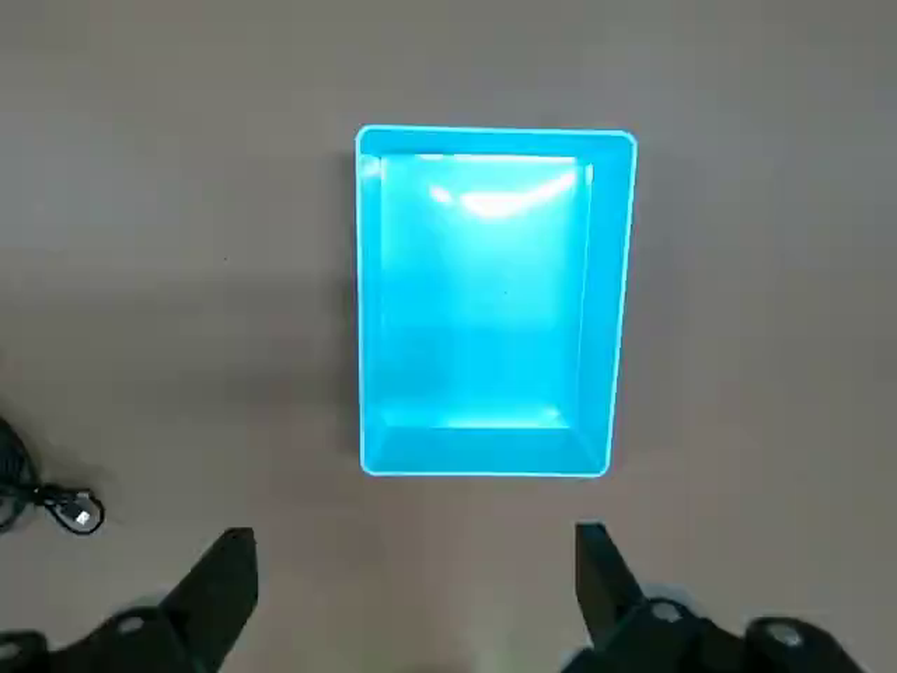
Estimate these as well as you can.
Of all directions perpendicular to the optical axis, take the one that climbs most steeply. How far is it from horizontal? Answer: 12°
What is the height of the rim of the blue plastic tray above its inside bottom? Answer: 3.8 in
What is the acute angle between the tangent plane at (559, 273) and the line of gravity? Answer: 89°
